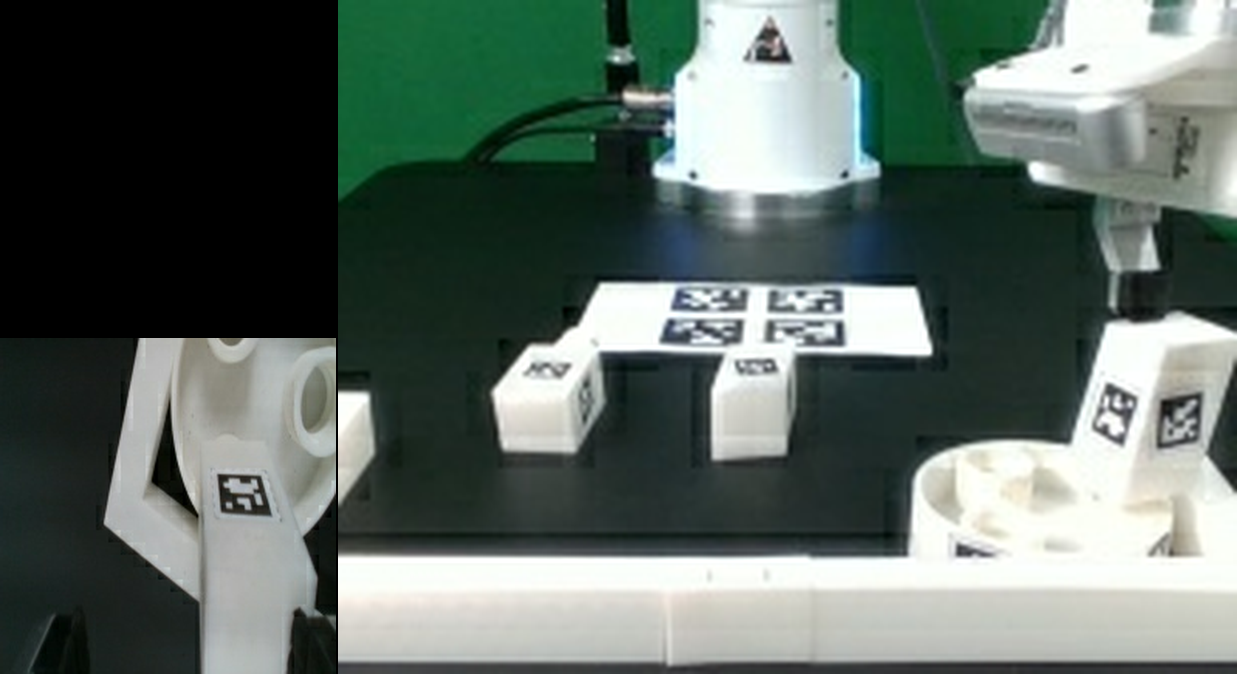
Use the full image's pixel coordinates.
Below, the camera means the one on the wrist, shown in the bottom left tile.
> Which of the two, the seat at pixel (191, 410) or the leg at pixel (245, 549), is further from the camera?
seat
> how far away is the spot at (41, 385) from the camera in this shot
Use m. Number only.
0.18
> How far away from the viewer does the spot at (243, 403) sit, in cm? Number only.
16
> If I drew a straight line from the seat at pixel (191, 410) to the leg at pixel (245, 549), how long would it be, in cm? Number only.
9
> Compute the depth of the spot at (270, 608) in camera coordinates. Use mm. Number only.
87
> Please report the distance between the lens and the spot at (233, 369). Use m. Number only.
0.16
